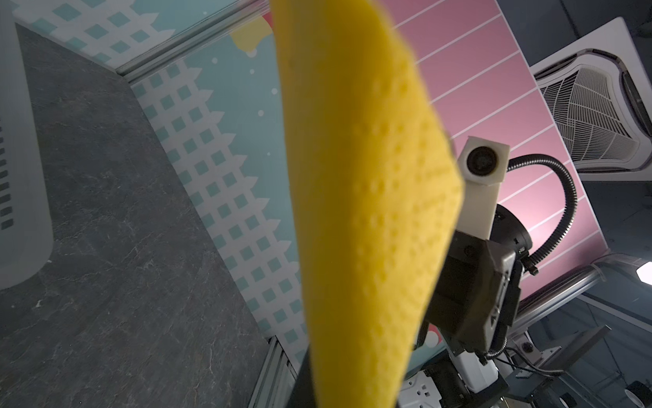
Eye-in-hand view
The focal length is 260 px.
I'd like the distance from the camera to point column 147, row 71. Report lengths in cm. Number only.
67.5
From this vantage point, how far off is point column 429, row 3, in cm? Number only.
65.1
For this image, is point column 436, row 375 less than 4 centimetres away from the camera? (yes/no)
No
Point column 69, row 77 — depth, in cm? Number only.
47.7
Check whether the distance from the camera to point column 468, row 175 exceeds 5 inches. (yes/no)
Yes
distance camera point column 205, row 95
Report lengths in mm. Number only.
690
